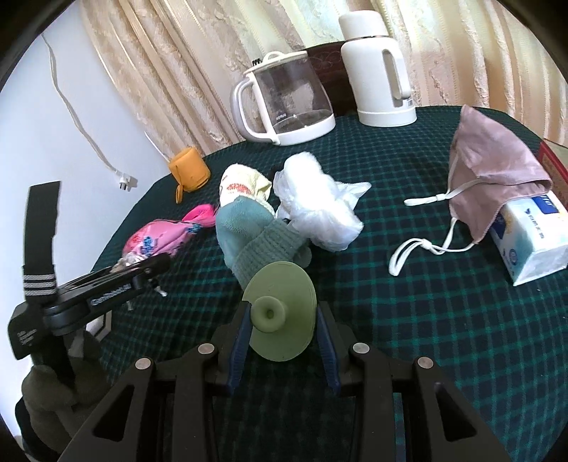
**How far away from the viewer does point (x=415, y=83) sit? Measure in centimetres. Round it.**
It's about 37 centimetres away.

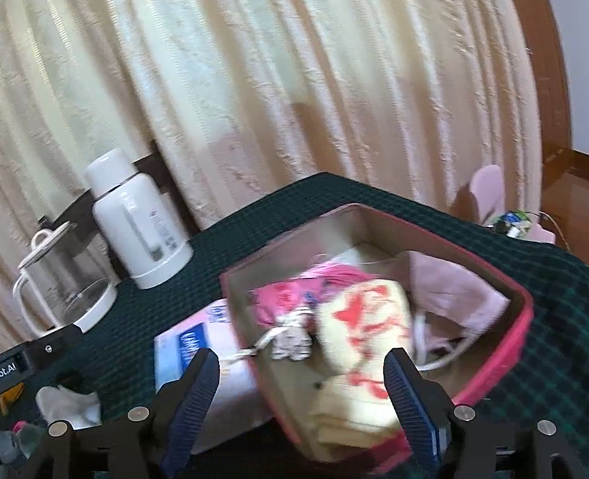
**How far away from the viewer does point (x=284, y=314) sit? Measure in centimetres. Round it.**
It's about 25 centimetres away.

